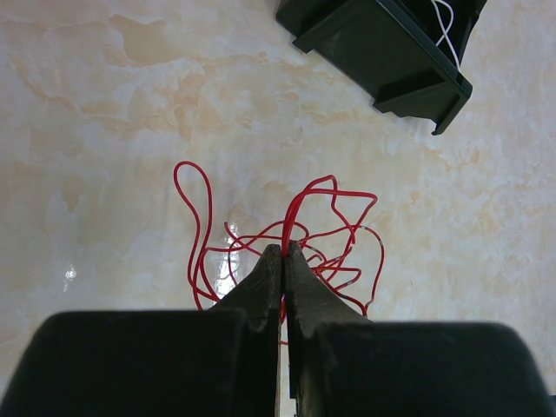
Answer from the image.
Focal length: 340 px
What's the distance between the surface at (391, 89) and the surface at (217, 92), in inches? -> Approximately 5.6 inches
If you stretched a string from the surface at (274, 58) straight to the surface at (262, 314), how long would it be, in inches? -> Approximately 8.6 inches
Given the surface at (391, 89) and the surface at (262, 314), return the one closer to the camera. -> The surface at (262, 314)
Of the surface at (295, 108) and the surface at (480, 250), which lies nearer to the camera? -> The surface at (295, 108)
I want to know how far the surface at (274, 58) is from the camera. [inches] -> Approximately 9.8 inches
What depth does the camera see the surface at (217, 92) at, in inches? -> Approximately 8.9 inches
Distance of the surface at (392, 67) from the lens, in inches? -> Approximately 9.7 inches
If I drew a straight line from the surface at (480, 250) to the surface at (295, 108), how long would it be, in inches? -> Approximately 11.1 inches
